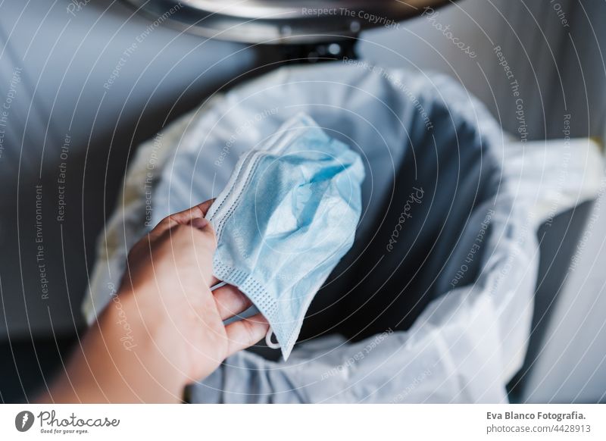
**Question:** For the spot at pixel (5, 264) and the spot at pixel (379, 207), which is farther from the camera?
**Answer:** spot at pixel (379, 207)

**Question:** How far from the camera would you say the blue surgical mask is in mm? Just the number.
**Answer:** 443

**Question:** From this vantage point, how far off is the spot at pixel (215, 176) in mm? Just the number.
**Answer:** 557

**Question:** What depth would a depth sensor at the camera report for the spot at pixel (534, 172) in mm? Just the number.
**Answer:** 437

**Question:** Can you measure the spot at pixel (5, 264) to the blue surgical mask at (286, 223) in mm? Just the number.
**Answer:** 175

